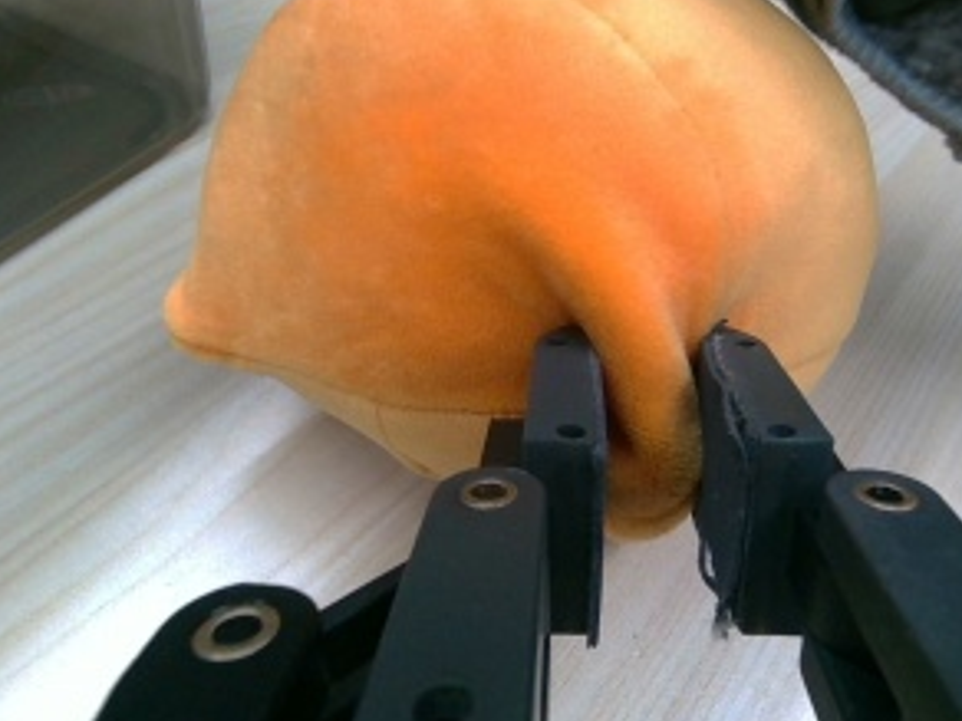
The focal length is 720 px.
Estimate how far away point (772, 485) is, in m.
0.075
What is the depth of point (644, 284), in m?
0.094
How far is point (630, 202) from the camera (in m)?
0.093
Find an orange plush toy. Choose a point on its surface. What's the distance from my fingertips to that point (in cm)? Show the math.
Where the fingertips would meet: pixel (647, 389), depth ≈ 11.2 cm
Orange plush toy: pixel (578, 202), depth ≈ 9.2 cm
Ahead = object depth - fingertip depth = 9.2 - 11.2 = -2.0 cm
Right of the fingertips ≈ -1.1 cm
Down from the fingertips ≈ -2.5 cm
Total distance = sqrt(ahead^2 + right^2 + down^2) = sqrt((-2.0)^2 + (-1.1)^2 + (-2.5)^2) = 3.4 cm
